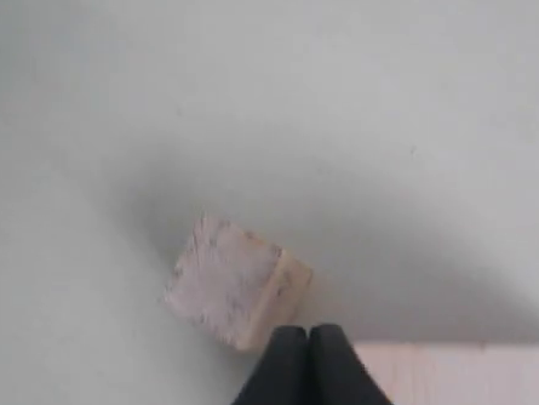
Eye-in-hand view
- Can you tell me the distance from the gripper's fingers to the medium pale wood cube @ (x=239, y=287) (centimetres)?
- 10.6cm
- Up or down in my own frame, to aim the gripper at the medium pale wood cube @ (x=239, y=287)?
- down
